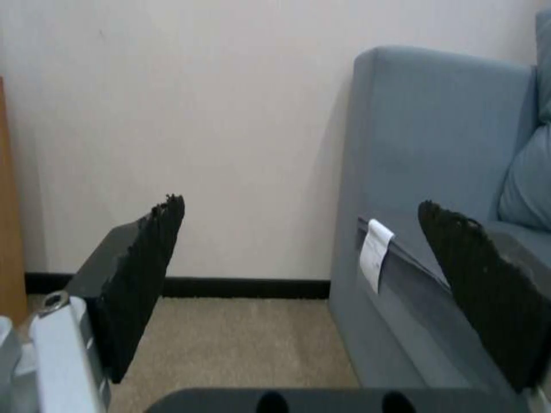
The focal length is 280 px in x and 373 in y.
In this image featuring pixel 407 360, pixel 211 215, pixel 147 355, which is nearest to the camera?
pixel 407 360

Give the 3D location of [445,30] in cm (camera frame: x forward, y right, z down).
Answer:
(80.6, 48.7, -36.8)

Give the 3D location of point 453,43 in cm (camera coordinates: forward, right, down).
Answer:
(81.5, 51.4, -34.4)

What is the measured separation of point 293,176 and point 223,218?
8.82 inches

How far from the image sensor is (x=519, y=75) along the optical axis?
679 millimetres

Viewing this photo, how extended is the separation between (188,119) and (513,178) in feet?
2.69

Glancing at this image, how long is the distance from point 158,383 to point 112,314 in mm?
613

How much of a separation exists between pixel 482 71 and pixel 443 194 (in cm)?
23.6

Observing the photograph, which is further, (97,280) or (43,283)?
(43,283)

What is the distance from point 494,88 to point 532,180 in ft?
0.60

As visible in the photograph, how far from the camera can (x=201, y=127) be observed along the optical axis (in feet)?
2.52

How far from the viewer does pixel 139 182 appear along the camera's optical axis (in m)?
0.77

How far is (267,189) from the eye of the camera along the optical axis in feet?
2.70

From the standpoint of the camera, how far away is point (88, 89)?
71.3 cm

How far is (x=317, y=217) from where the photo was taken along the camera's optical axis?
86.2cm

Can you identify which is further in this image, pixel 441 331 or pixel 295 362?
pixel 295 362

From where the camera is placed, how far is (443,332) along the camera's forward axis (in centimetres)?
35.6

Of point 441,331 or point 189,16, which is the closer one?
point 441,331

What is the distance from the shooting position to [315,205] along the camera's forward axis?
0.85 meters

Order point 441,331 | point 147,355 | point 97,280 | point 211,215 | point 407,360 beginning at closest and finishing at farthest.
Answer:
point 97,280
point 441,331
point 407,360
point 147,355
point 211,215

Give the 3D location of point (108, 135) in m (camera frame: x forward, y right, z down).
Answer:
(0.739, -0.442, -0.130)

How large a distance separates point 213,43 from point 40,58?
420mm

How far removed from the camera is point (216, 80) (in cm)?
75.2
